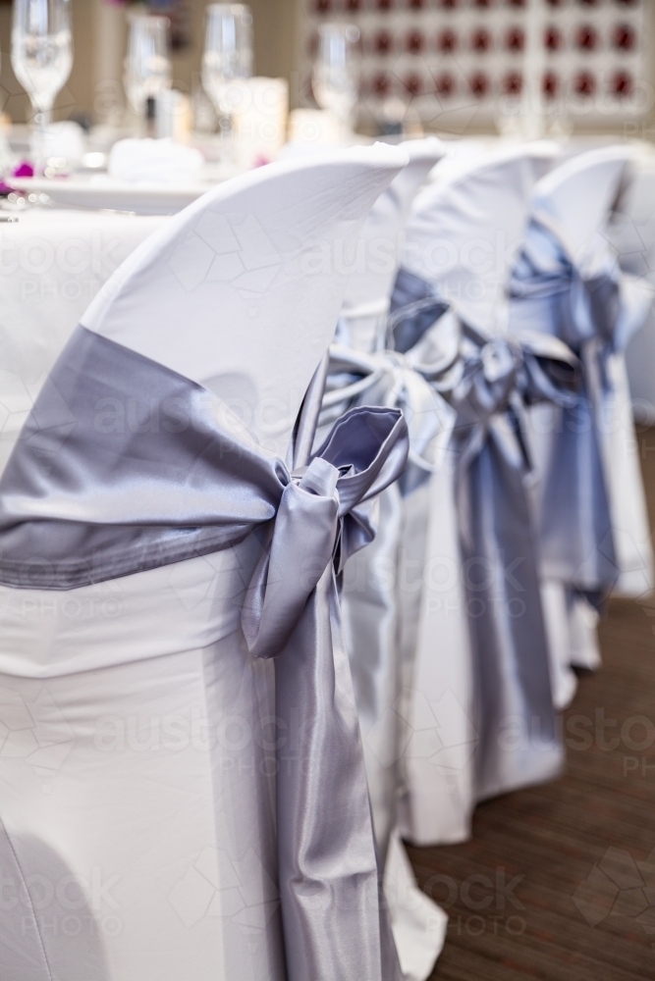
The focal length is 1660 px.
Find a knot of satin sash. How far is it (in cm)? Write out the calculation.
Pixel: (322, 521)
Opposite edges: (249, 650), (387, 409)
Apparent span = √((387 − 249)² + (650 − 409)²) = 278 px
Physical span ≈ 25.5 cm
Distance from the camera = focal length × physical span ÷ apparent span = 1660 × 25.5 ÷ 278 = 152.3 cm
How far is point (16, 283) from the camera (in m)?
1.468
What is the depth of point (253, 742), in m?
1.594
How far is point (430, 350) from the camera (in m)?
2.021
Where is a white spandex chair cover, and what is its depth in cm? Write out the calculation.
Pixel: (445, 664)
Opposite edges: (440, 841), (484, 159)
Apparent span = √((484 − 440)² + (841 − 159)²) = 683 px
Physical span ≈ 89.1 cm
Distance from the camera = focal length × physical span ÷ apparent span = 1660 × 89.1 ÷ 683 = 216.6 cm
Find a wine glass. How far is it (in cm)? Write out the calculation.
Pixel: (147, 64)
Opposite edges: (146, 129), (150, 15)
Apparent span = √((150 − 146)² + (129 − 15)²) = 114 px
Physical span ≈ 19.3 cm
Distance from the camera = focal length × physical span ÷ apparent span = 1660 × 19.3 ÷ 114 = 281.0 cm
